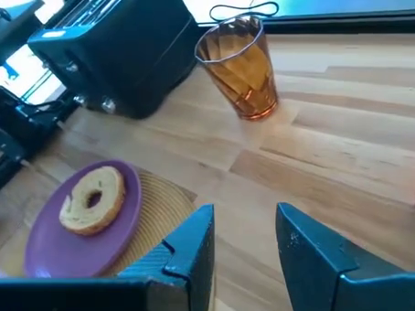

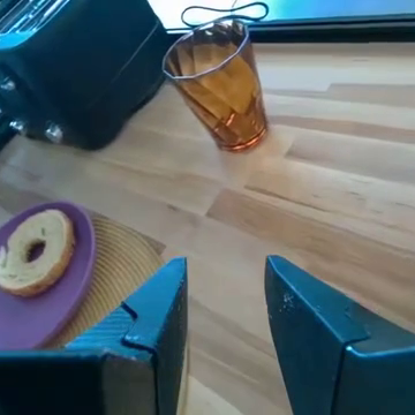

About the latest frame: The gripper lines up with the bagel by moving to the left.
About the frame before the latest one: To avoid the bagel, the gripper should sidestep right.
